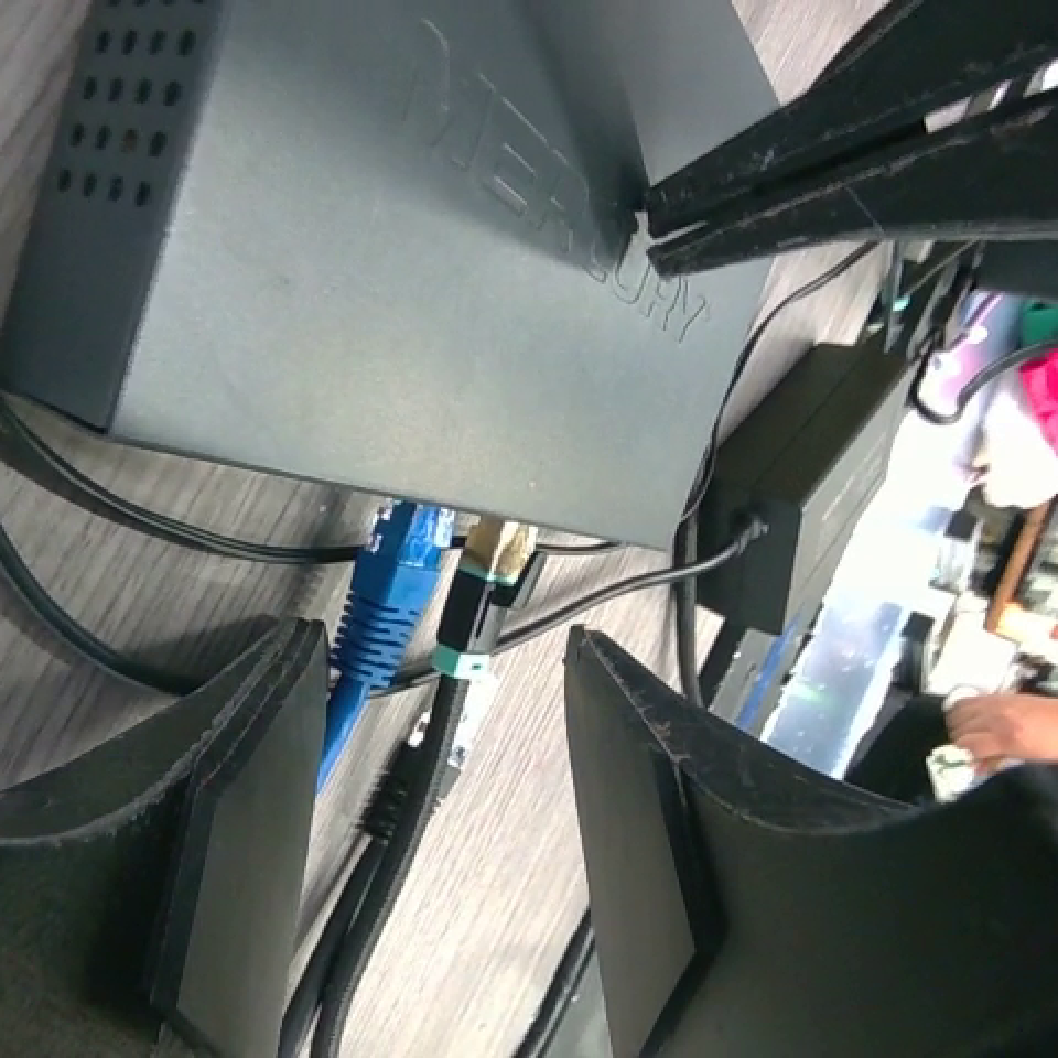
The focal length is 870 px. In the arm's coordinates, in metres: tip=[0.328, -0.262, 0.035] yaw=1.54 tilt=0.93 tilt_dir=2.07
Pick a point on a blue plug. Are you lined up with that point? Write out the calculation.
Blue plug: pixel (393, 563)
Spot straight below the gripper: (416, 628)
Error right in the picture ≈ -0.004 m
Error up in the picture ≈ 0.015 m
Picture right, in the arm's axes = (cos(yaw), sin(yaw)) = (cos(1.54), sin(1.54)) = (0.031, 1.000)
Picture up, in the arm's axes = (-sin(yaw), cos(yaw)) = (-1.000, 0.031)
Move = error right · picture right + error up · picture up = -0.004 · (0.031, 1.000) + 0.015 · (-1.000, 0.031) = (-0.015, -0.004) m
Target = tip + move = (0.328, -0.262) + (-0.015, -0.004) = (0.313, -0.266) m
Distance to move = √((-0.015)² + (-0.004)²) = 0.016 m
Lined up (within 0.02 m)? 0.016 < 0.02, so yes
